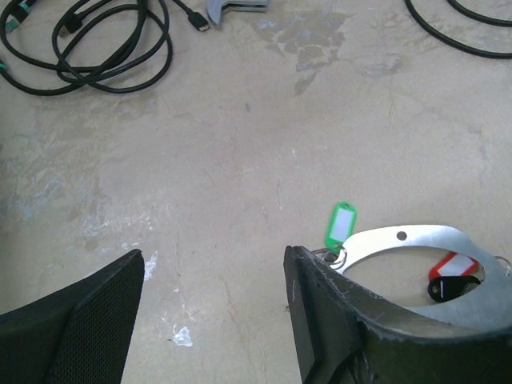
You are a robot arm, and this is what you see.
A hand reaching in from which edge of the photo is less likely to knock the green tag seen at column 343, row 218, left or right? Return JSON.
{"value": "left"}
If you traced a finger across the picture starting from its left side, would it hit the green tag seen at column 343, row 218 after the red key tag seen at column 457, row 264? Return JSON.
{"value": "no"}
